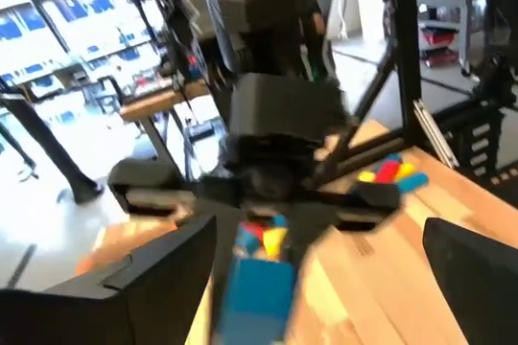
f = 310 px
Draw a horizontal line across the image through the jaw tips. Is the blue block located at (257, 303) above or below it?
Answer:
below
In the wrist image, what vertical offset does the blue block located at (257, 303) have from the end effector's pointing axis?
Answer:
down 0.050 m
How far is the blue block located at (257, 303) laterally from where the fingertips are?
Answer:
left 0.027 m
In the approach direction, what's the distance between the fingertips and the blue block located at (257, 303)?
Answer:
0.019 m
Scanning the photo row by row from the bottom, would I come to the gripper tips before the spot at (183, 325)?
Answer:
no
